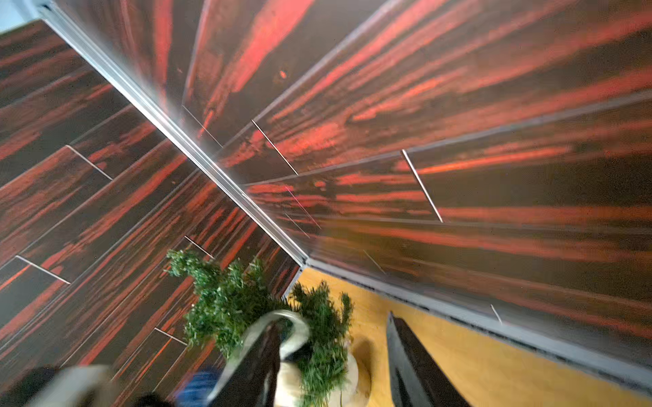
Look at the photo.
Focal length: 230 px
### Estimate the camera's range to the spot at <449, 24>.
149 mm

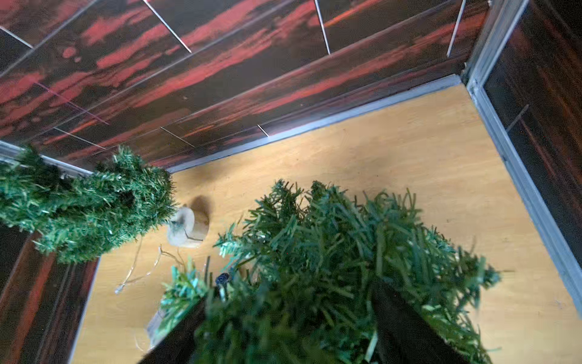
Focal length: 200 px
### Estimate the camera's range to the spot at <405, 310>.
78 mm

